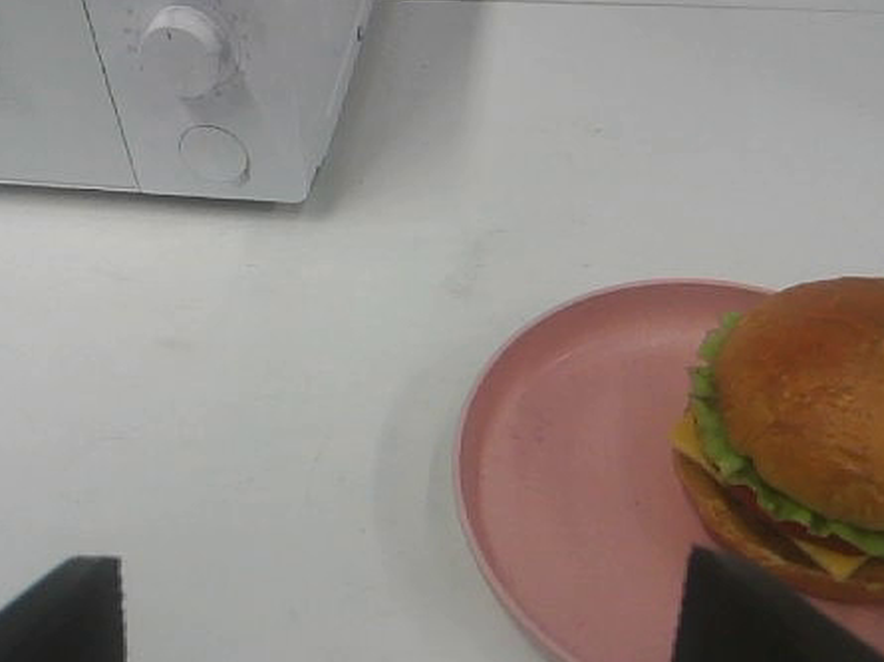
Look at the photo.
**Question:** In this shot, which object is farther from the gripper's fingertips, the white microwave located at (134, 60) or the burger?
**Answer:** white microwave

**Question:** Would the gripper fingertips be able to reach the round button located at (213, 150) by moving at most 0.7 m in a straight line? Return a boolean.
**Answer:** true

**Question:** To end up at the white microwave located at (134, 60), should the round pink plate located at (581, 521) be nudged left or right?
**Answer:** left

